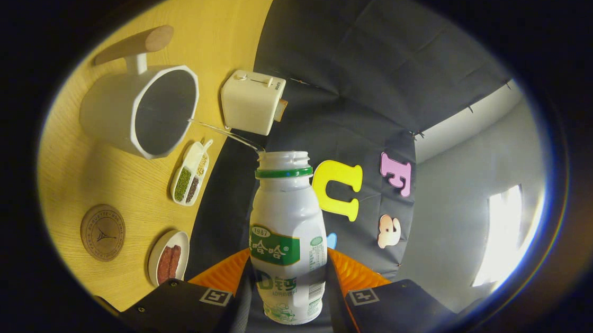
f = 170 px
In this photo, of pixel [301, 197] and pixel [389, 132], the one closer to the camera is pixel [301, 197].
As far as I can tell, pixel [357, 60] is 97.0 cm from the camera.
The Euclidean distance from pixel [406, 119] to pixel [357, 60] measures 84.7 cm.
Going straight from pixel [434, 130] to pixel [301, 250] covers 256.9 cm.
From the viewpoint of this photo, pixel [301, 250] is 9.3 cm away.
Pixel [268, 130] lies at roughly 73.5 cm from the camera.
